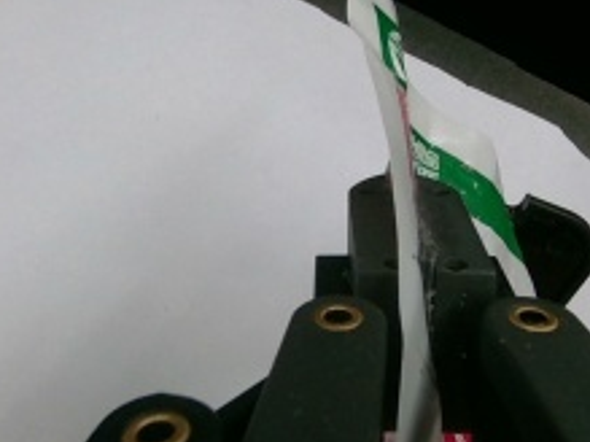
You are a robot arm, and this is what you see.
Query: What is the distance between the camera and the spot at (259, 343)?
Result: 306mm.
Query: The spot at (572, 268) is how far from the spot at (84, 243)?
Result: 244mm.
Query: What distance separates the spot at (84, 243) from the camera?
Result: 322mm.
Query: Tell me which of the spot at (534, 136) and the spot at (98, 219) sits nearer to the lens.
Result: The spot at (98, 219).
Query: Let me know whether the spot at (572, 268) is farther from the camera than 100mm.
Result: Yes.
